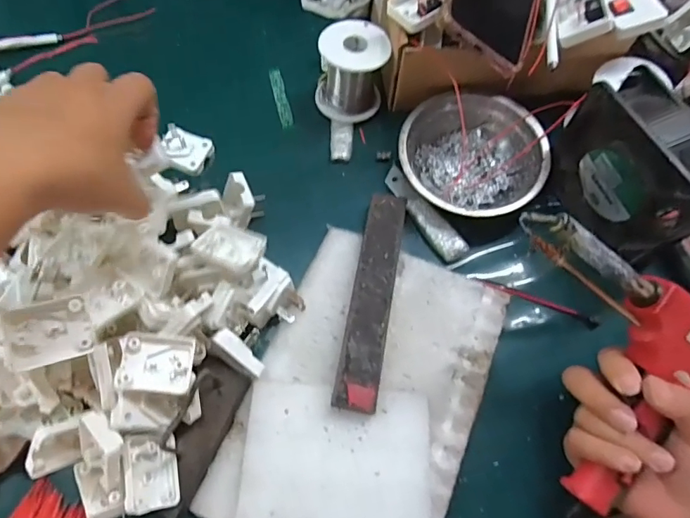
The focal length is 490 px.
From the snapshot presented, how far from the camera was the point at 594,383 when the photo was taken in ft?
1.119

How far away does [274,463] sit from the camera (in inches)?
13.64

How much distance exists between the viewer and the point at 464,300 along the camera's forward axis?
0.414 m

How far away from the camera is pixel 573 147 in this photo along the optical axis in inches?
16.94

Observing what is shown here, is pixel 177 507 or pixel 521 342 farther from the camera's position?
pixel 521 342

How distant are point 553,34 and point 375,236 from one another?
8.62 inches

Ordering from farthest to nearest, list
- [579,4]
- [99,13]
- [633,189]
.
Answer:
[99,13] → [579,4] → [633,189]

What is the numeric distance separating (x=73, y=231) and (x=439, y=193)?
310 millimetres

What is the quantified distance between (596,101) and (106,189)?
1.154 feet

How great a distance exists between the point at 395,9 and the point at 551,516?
1.353 feet

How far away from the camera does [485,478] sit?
36.9 cm

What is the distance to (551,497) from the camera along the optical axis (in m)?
0.361

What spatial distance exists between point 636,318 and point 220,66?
0.447m

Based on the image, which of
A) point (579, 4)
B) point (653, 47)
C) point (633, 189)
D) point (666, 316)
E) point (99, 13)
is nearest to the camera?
point (666, 316)

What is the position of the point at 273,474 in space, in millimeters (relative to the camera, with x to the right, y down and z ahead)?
(-52, 153, 344)

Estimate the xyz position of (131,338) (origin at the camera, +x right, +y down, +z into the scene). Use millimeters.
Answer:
(-147, 54, 324)

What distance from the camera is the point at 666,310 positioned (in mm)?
318

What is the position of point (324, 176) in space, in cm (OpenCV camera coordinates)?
(-2.1, -8.0, 47.0)

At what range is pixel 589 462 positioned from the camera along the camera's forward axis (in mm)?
339

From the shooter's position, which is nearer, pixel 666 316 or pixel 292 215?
pixel 666 316

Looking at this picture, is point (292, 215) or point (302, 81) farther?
point (302, 81)

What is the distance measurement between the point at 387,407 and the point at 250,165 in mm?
262

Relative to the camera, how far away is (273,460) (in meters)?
0.347
